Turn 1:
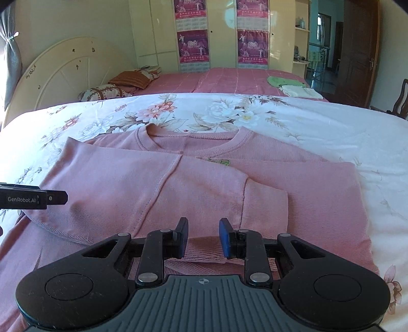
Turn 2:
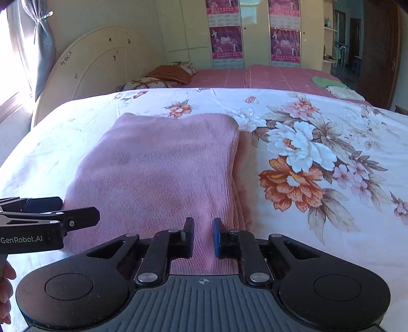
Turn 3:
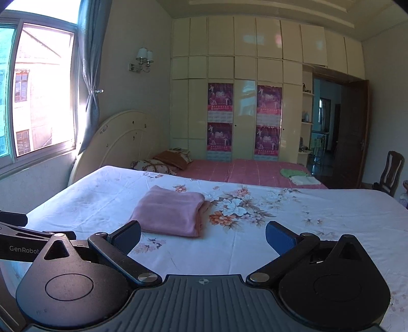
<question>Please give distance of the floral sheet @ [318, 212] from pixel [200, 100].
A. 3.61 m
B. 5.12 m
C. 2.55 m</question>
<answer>C</answer>
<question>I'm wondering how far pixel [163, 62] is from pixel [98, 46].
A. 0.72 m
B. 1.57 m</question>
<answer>B</answer>
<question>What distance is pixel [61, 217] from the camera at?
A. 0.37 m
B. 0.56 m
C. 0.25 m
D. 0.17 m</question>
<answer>B</answer>
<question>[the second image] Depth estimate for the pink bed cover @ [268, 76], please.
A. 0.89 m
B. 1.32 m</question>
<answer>B</answer>
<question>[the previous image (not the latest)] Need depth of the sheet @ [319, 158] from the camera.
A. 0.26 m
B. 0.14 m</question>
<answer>A</answer>
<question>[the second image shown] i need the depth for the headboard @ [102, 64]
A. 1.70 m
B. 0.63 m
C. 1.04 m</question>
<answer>C</answer>
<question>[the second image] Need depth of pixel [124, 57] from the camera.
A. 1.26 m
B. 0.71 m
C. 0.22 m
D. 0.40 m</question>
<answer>A</answer>
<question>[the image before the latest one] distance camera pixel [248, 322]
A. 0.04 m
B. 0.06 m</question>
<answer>A</answer>
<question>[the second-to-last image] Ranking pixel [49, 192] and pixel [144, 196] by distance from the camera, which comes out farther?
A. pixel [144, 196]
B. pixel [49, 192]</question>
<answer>B</answer>
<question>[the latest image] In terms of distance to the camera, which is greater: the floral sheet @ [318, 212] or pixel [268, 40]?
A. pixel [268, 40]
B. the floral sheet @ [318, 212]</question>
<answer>A</answer>
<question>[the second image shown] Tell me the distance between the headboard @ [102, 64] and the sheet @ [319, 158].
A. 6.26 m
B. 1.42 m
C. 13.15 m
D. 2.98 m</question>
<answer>B</answer>
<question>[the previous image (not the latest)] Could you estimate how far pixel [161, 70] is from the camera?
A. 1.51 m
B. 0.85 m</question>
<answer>A</answer>
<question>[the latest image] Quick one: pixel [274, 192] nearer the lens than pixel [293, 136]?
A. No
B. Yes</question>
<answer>B</answer>
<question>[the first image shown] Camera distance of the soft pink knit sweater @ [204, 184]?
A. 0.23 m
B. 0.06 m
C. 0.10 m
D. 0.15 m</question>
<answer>A</answer>
